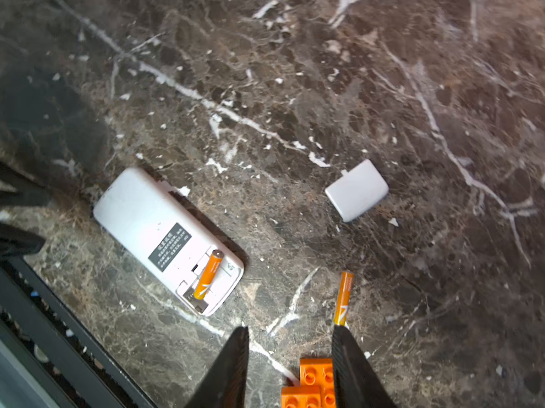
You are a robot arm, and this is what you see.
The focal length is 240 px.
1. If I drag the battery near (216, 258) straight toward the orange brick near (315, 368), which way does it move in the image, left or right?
right
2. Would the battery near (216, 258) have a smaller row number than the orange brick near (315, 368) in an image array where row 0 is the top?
yes
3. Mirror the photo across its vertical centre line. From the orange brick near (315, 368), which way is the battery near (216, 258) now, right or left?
right
